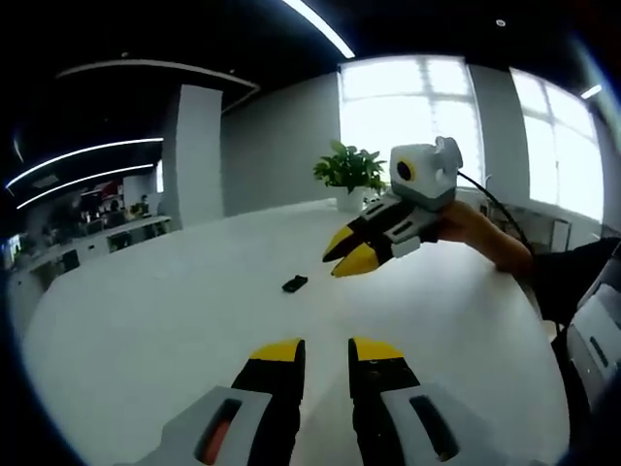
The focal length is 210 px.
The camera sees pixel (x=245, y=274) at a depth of 35 centimeters.
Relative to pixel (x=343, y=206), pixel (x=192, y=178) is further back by 150 centimeters.
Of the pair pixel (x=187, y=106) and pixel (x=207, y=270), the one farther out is pixel (x=187, y=106).
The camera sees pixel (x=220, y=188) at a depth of 310 centimeters.
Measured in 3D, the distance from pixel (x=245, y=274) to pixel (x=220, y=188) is 328 centimeters.
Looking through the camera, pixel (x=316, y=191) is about 293 centimeters away.
